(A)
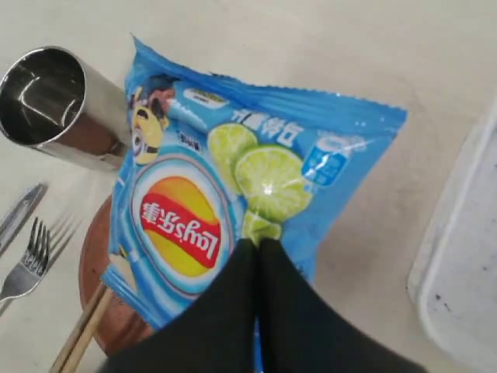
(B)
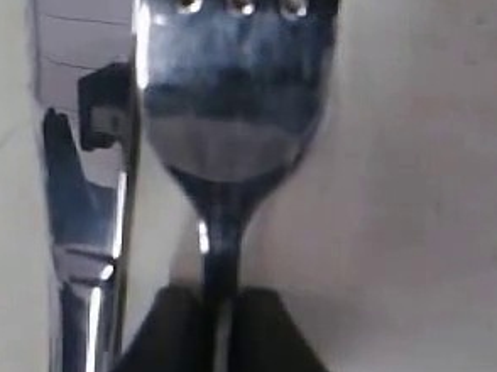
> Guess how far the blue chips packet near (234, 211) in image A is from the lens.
13 centimetres
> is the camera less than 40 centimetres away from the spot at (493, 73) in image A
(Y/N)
Y
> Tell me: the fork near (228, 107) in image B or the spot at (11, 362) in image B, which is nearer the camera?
the fork near (228, 107) in image B
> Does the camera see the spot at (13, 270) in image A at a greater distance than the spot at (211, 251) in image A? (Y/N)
Y
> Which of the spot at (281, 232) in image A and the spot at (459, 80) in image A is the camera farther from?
the spot at (459, 80) in image A
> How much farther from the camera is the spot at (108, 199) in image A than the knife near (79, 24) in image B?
18 centimetres
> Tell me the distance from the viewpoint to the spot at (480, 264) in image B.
11 centimetres
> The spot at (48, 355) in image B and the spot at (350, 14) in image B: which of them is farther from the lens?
the spot at (48, 355) in image B
